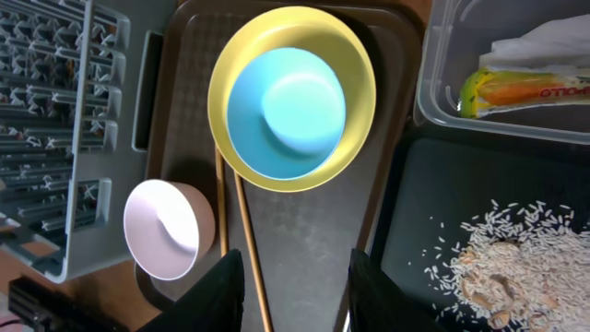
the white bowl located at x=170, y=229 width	117 mm
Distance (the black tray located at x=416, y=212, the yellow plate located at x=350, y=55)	161 mm
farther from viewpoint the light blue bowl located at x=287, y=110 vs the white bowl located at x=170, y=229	the white bowl
